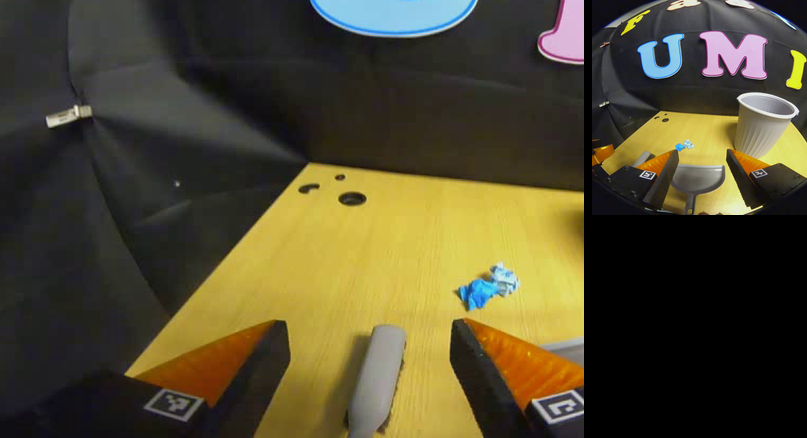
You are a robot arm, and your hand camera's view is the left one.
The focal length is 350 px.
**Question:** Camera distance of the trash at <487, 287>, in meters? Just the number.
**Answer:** 0.381

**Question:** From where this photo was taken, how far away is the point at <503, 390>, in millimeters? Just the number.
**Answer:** 80

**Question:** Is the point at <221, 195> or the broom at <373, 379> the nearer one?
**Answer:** broom at <373, 379>

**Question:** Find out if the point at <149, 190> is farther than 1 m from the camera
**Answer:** no

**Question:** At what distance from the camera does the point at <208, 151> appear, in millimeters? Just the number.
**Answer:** 752

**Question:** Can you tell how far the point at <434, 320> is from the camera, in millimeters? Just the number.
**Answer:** 379

